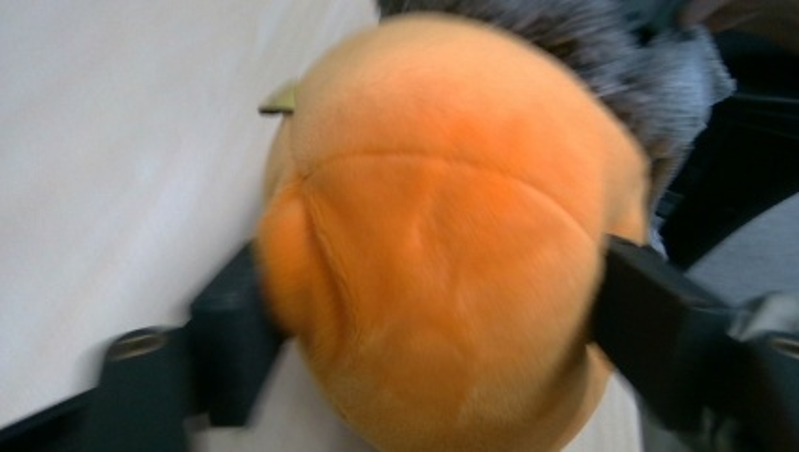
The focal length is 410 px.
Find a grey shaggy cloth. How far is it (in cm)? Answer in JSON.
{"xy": [658, 80], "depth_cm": 11.5}
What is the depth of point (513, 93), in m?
0.073
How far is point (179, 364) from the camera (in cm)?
6.2
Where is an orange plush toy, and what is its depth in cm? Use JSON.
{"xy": [456, 177], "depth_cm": 7.0}
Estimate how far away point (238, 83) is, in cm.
21.6
